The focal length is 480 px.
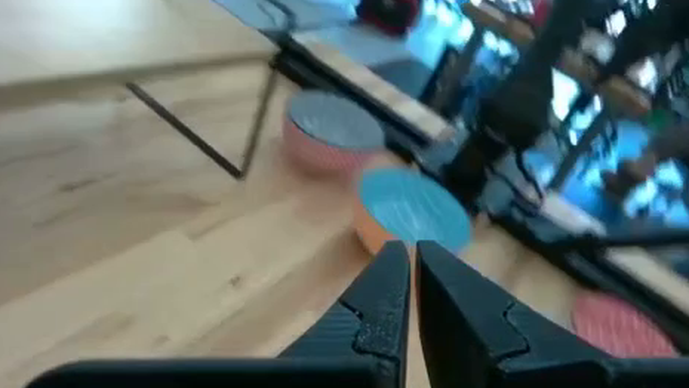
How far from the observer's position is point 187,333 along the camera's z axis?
36.5 centimetres

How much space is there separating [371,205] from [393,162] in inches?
7.80

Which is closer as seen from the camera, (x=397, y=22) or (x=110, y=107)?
(x=110, y=107)

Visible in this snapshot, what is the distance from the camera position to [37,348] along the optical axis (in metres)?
0.321

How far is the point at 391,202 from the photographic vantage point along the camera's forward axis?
497 millimetres

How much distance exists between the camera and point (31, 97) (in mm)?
285

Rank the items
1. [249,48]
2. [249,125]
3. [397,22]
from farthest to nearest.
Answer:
[397,22], [249,125], [249,48]

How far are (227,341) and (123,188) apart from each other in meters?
0.194

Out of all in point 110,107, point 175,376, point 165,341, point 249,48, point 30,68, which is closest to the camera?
point 175,376

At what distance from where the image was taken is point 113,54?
35.2 centimetres

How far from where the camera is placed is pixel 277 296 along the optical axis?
422mm

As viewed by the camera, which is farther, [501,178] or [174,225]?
[501,178]

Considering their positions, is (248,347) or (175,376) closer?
(175,376)

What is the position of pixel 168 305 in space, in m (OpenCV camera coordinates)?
(-0.136, 0.086, 0.379)

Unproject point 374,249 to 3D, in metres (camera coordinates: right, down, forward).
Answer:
(0.031, 0.056, 0.492)

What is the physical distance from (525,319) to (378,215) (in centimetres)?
41.4

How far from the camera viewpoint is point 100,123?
1.756 feet

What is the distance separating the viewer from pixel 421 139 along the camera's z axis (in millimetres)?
711

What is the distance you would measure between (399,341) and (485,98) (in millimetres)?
545

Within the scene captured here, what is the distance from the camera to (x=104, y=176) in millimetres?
471

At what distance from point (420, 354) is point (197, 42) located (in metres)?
0.331

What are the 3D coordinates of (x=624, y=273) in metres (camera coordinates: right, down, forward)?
(0.372, 0.105, 0.618)

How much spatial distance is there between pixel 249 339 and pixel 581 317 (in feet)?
0.989
